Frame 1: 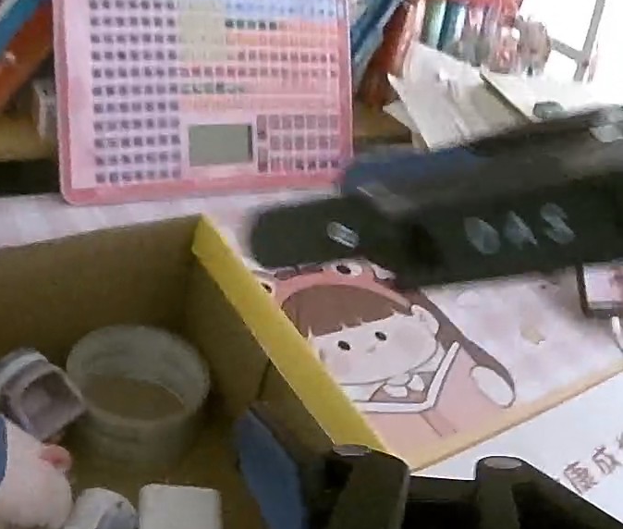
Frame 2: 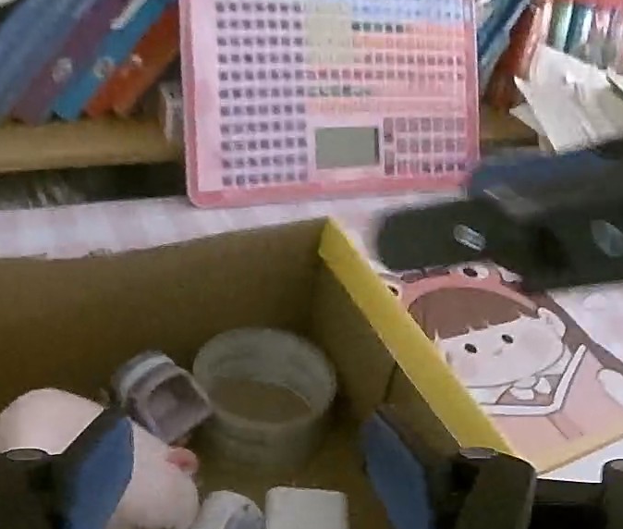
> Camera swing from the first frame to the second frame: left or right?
Left.
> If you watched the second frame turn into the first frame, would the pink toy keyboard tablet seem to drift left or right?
Left.
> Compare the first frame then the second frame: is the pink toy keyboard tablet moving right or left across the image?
Right.
